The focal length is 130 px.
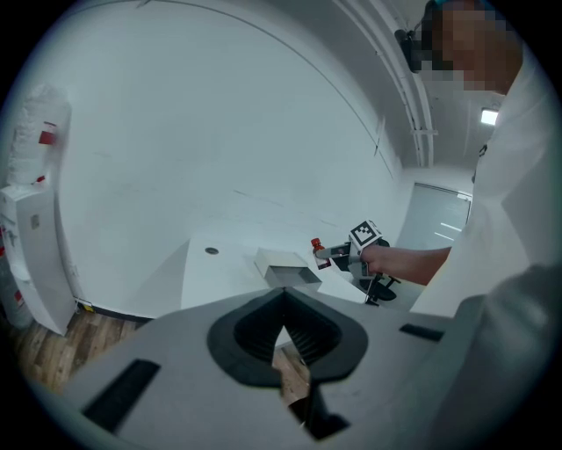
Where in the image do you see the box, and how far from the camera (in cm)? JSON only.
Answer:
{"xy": [289, 274], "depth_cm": 60.3}

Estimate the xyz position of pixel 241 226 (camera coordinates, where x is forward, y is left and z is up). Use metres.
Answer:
(0.719, 0.225, -0.009)

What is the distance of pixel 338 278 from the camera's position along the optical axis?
734 millimetres

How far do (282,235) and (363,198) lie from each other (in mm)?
1013

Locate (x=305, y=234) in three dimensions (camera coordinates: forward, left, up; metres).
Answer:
(0.974, -0.170, -0.071)

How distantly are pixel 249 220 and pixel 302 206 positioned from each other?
0.369 m

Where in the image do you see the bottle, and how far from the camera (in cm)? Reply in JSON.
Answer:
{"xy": [322, 262], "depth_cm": 39.9}

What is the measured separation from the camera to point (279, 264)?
21.69 inches

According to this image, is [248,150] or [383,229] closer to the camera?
[248,150]

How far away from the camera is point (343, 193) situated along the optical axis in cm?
107.0

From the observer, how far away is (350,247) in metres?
0.342

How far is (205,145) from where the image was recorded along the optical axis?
49.8cm

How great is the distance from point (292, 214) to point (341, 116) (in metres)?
0.868

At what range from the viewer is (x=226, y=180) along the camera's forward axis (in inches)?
23.72

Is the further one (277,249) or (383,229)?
(383,229)

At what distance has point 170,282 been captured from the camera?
0.542 metres

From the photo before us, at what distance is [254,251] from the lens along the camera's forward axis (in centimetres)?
71.6

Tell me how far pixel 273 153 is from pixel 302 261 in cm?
60.0

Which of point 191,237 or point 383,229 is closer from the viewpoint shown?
point 191,237
